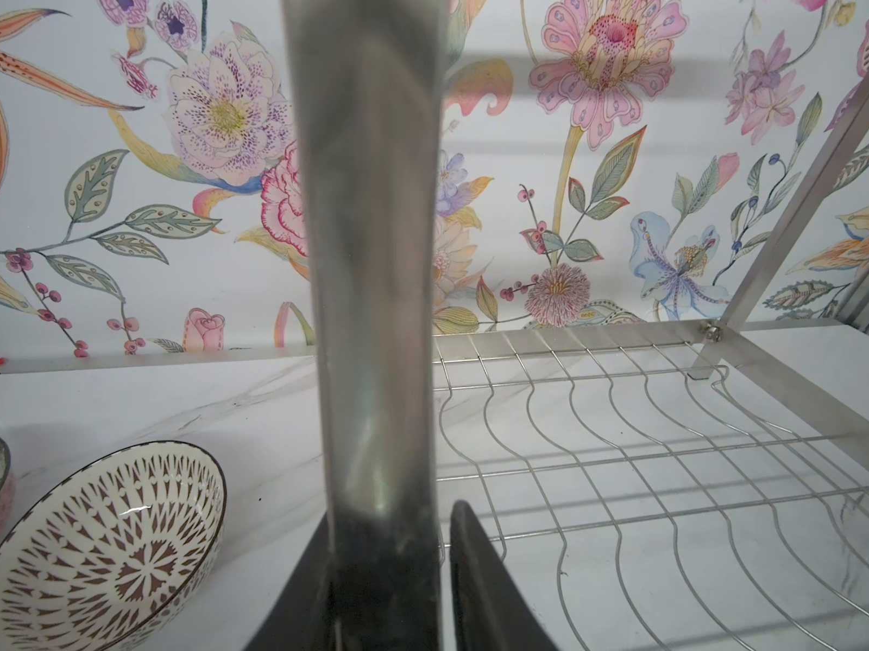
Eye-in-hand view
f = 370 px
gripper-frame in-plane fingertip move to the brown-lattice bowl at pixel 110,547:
Left 18 centimetres and down 14 centimetres
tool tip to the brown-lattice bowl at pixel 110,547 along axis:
9 centimetres
